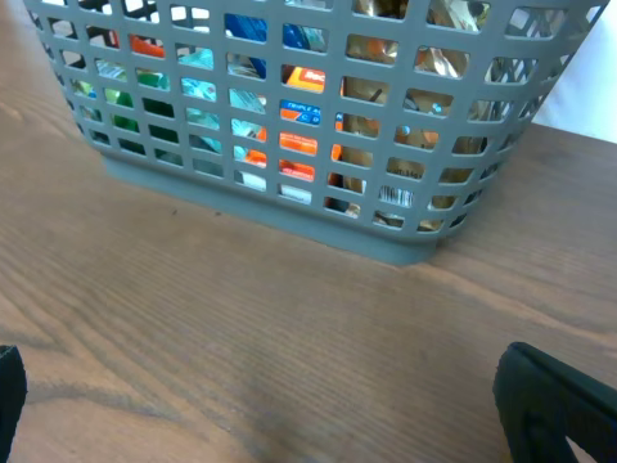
Prompt: Need depth of pixel (121, 301) from the camera.
Response: About 28.2 centimetres from the camera.

Prompt: Need depth of pixel (490, 356) from the camera.
Response: About 28.7 centimetres from the camera.

Prompt: Need depth of pixel (543, 122) from the camera.
Response: About 56.3 centimetres from the camera.

Prompt: Need depth of pixel (478, 169) from the camera.
Response: About 26.4 centimetres from the camera.

Prompt: Need depth of pixel (293, 436) from the camera.
Response: About 23.1 centimetres from the camera.

Prompt: Need depth of pixel (441, 121) from the camera.
Response: About 24.0 centimetres from the camera.

Prompt: Given 10 centimetres, is pixel (320, 125) nearer the camera than that? Reply YES or NO.
Response: NO

